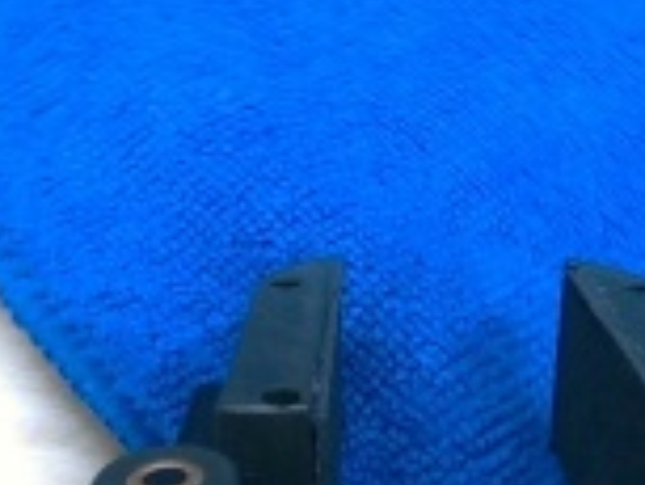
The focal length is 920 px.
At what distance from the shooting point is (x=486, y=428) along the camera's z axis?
118 mm

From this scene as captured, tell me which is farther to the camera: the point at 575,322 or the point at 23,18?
the point at 23,18

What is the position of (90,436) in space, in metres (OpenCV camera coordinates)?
(-0.027, 0.023, 0.106)

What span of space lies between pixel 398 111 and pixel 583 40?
4.3cm

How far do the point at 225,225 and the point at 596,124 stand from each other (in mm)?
74

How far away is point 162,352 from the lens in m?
0.112

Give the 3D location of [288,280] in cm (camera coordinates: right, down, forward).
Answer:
(-0.4, 0.4, 10.2)

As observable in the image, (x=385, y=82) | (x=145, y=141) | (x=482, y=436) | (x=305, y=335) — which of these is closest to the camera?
(x=305, y=335)

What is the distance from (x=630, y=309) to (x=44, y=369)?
0.068 meters

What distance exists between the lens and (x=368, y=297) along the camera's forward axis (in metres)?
0.130

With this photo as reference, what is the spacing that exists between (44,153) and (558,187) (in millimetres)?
83

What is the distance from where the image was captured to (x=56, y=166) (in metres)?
0.130

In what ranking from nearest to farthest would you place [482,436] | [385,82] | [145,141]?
[482,436], [145,141], [385,82]

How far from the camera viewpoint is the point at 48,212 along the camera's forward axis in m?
0.124

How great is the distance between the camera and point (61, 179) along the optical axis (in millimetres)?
129

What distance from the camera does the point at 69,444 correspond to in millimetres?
115

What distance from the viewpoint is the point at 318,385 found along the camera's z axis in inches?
3.08

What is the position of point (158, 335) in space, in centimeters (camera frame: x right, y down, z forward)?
(-2.0, 1.2, 11.4)

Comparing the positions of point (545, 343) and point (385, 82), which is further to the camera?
point (385, 82)

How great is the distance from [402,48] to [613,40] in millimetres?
42

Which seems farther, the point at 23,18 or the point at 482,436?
the point at 23,18

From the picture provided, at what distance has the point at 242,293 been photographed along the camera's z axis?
123 mm
